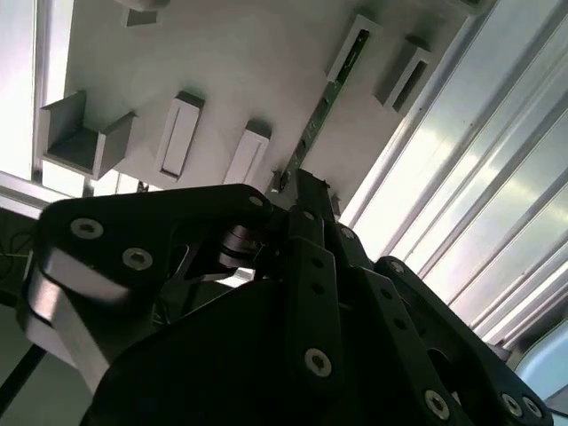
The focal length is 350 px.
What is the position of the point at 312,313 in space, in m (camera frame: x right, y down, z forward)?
(0.007, 0.022, 0.076)

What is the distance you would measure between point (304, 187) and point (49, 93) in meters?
0.20

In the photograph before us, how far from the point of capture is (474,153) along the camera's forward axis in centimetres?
24.2

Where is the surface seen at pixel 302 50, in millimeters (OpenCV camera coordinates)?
(12, -95, 207)

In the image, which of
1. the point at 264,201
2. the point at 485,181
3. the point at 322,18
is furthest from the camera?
the point at 485,181

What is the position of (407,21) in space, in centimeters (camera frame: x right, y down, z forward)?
(7.1, -10.7, 19.7)

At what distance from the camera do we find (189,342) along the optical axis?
6.6 centimetres

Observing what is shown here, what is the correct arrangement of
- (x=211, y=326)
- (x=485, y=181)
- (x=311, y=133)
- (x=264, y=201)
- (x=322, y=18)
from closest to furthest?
(x=211, y=326)
(x=264, y=201)
(x=322, y=18)
(x=311, y=133)
(x=485, y=181)

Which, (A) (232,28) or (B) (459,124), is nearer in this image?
(A) (232,28)

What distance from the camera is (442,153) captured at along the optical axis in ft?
0.80

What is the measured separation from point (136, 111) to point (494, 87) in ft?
0.76

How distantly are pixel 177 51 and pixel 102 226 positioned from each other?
168mm

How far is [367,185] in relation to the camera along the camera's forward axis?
26.0 centimetres

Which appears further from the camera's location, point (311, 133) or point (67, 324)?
point (311, 133)

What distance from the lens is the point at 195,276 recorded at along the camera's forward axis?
107 millimetres

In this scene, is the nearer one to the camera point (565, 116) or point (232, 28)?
point (232, 28)

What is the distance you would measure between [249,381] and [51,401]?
5.780 feet

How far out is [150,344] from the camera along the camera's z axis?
62 mm

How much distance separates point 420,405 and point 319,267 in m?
0.04

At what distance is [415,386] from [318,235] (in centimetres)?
5.9

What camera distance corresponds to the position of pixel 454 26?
197 millimetres

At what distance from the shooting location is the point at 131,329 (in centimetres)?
7.1

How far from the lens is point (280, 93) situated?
0.22m
